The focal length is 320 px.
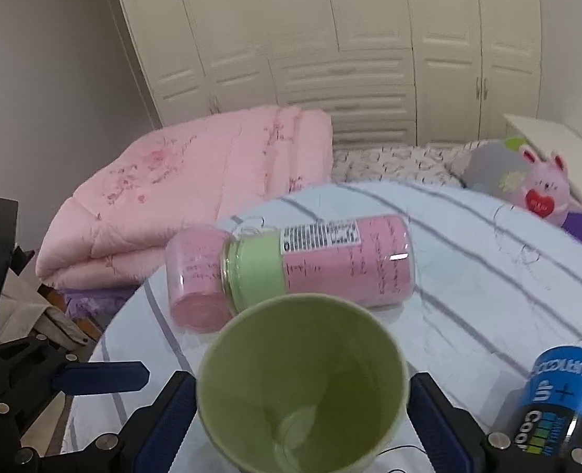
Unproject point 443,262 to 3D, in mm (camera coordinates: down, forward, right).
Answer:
(19, 262, 134)

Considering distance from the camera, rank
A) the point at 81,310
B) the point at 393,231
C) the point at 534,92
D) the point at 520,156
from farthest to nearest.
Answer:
the point at 534,92, the point at 81,310, the point at 520,156, the point at 393,231

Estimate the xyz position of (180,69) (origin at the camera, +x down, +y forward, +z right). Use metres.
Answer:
(-1.054, 1.713, -0.668)

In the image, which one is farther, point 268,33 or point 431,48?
point 268,33

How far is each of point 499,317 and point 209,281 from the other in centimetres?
22.4

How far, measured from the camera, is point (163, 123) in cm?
196.3

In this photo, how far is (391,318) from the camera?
9.01 inches

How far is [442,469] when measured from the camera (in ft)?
0.22

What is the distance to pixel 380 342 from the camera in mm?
123

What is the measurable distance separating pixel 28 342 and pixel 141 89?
3.70 m

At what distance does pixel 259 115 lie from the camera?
4.289 feet

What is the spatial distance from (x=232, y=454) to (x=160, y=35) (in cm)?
213.2

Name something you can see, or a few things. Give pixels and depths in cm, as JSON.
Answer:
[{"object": "folded pink quilt", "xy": [180, 197], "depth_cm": 83.1}, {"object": "blue can", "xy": [561, 405], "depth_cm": 9.7}, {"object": "cup", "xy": [300, 395], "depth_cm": 16.5}]

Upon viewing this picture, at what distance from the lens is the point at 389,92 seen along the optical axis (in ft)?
5.33

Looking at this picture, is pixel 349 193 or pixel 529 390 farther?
pixel 349 193

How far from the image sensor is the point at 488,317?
20.9cm

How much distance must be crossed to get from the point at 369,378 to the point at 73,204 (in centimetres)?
109.8

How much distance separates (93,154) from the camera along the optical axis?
2.56 m
